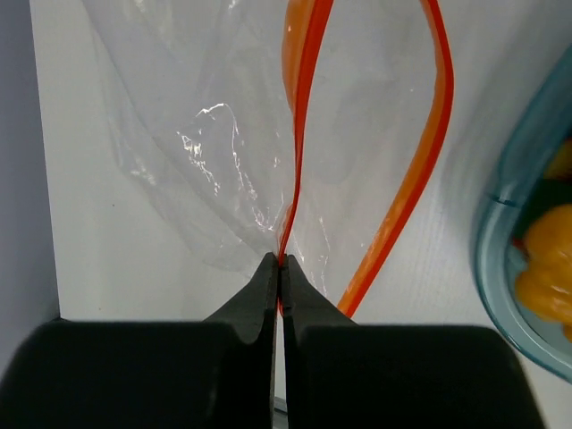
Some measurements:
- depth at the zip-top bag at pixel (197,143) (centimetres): 32.4
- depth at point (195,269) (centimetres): 36.1
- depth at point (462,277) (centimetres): 28.0
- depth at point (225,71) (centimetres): 29.7
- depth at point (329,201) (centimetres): 29.8
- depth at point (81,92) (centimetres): 35.0
